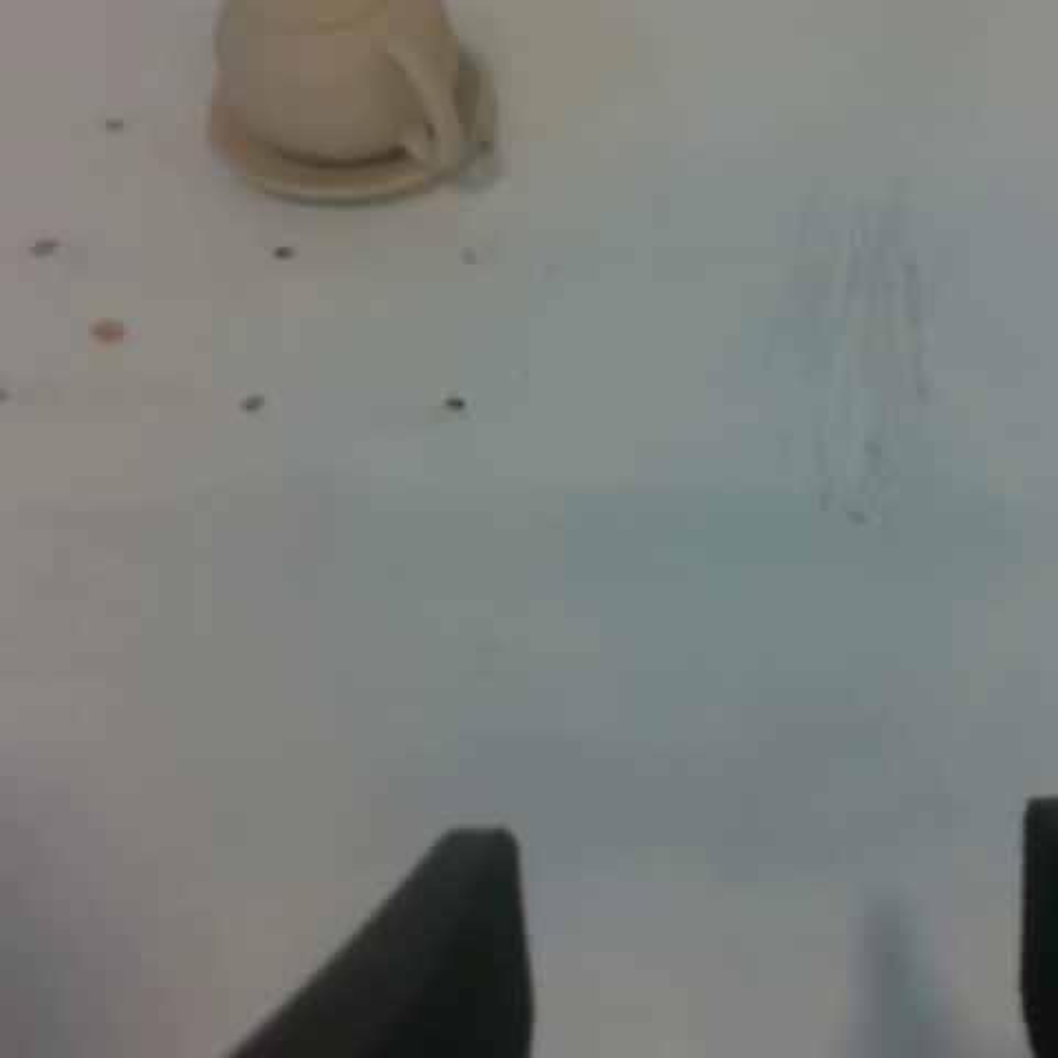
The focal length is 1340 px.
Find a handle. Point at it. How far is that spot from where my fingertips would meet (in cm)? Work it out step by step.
Where the fingertips would meet: at (738, 865), depth ≈ 12.0 cm
Handle: at (444, 153), depth ≈ 50.3 cm
Ahead = object depth - fingertip depth = 50.3 - 12.0 = 38.3 cm
Right of the fingertips ≈ -10.2 cm
Down from the fingertips ≈ -17.1 cm
Total distance = √(ahead² + right² + down²) = √(38.3² + (-10.2)² + (-17.1)²) = 43.2 cm
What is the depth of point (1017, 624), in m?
0.412
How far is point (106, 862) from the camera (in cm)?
36.7
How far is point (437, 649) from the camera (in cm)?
40.5
